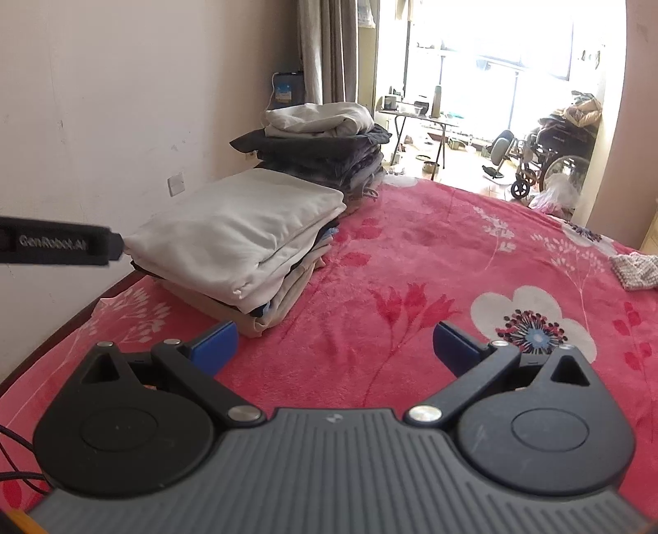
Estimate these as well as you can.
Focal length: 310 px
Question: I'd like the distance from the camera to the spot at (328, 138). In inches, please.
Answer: About 23.0 inches.

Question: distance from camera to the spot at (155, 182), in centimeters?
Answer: About 113.4 centimeters.

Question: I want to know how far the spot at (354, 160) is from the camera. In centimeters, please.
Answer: About 60.2 centimeters.

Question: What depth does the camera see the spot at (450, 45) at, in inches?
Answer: About 91.1 inches.

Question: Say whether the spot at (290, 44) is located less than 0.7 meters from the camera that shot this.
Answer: No.

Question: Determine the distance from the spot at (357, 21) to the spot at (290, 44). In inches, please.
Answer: About 17.1 inches.

